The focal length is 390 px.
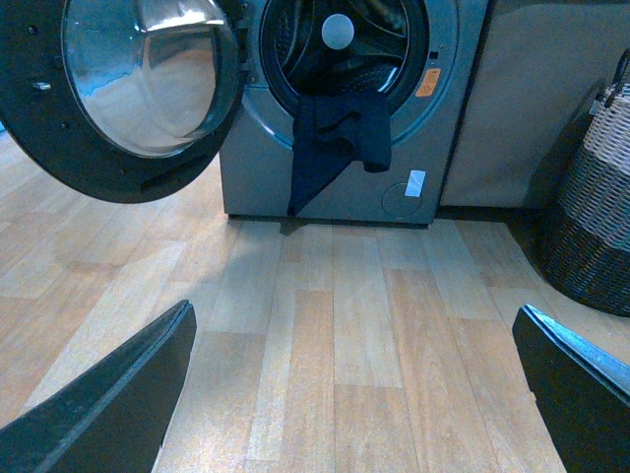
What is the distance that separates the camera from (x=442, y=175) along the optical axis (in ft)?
3.406

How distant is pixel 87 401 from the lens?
6.7 cm

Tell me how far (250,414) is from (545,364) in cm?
65.2

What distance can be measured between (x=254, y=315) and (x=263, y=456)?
0.316 meters

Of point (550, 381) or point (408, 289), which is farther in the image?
point (408, 289)

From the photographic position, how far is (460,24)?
84.4 cm

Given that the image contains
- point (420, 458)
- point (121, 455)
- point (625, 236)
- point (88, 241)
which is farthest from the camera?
point (88, 241)

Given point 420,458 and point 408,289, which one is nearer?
point 420,458

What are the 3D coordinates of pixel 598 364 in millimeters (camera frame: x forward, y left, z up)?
(77, -56, -24)

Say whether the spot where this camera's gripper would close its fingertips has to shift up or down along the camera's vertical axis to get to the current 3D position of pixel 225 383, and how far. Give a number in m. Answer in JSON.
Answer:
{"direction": "down", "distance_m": 0.238}

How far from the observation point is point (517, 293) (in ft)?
3.173

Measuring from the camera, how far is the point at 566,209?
3.081ft

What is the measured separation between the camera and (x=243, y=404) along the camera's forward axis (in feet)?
2.224

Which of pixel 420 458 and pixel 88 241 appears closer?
pixel 420 458

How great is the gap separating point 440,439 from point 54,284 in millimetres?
896

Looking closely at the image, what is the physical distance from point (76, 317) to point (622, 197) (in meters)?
1.175

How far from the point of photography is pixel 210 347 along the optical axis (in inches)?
30.88

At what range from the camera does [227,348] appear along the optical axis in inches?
30.91

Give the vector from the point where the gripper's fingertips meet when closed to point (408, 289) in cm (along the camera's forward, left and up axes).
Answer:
(86.3, -21.9, -9.7)

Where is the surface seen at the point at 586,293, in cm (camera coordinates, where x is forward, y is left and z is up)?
(91.8, -64.0, -12.0)

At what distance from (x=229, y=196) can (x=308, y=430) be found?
66.6 centimetres

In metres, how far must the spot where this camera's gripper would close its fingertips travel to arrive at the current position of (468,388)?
0.735

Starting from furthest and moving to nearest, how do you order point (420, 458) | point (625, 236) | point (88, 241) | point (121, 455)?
point (88, 241)
point (625, 236)
point (420, 458)
point (121, 455)

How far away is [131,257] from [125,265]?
0.034m

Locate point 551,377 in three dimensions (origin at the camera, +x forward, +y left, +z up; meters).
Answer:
(0.087, -0.053, -0.030)

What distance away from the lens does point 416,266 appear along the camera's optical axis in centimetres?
104.0

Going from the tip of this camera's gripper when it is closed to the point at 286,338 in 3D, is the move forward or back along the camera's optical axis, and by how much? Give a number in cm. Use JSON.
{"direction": "forward", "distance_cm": 71.3}
